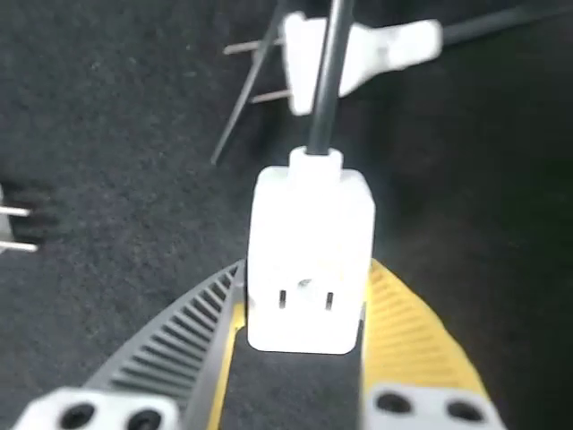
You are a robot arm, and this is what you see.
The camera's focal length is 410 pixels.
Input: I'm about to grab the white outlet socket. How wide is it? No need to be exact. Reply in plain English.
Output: The estimated width of the white outlet socket is 0.03 meters.
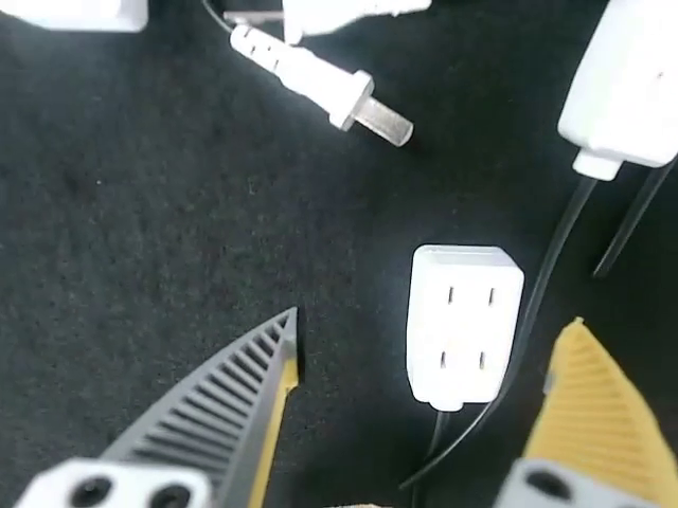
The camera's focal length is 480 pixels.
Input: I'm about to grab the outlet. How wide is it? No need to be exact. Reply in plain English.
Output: The estimated width of the outlet is 0.03 meters.
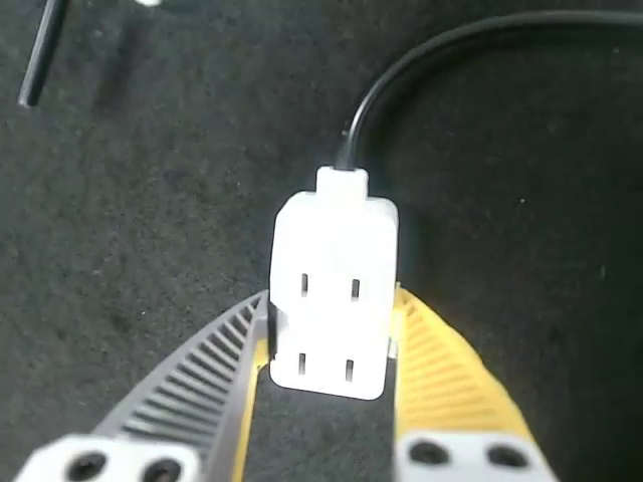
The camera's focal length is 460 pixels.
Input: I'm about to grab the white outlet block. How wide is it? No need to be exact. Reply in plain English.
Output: The estimated width of the white outlet block is 0.03 meters.
